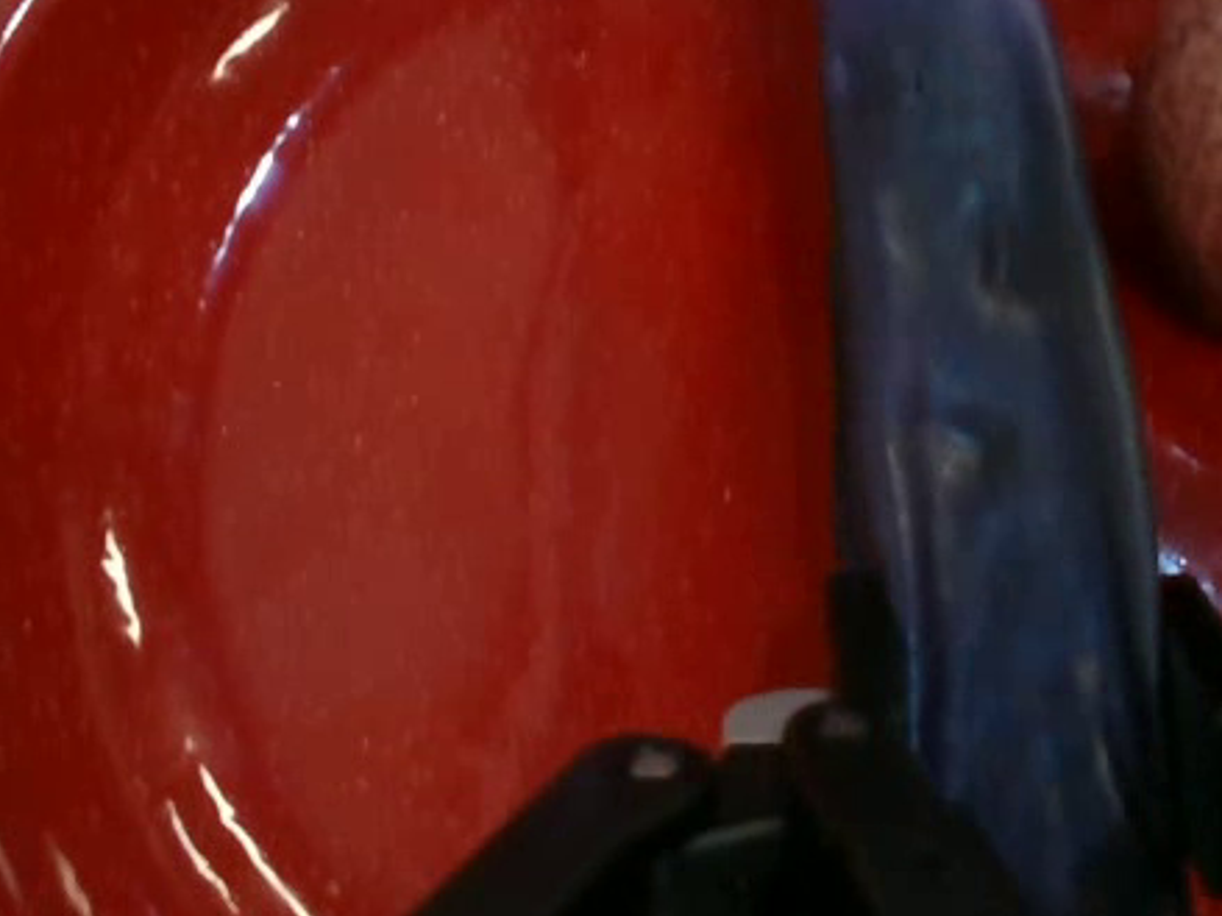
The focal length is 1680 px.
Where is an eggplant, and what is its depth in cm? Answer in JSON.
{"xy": [995, 499], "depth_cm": 17.7}
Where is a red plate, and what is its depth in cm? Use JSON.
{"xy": [338, 444], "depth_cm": 24.1}
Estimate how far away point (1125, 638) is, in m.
0.171
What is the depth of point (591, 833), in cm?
12.4
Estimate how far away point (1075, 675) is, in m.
0.171
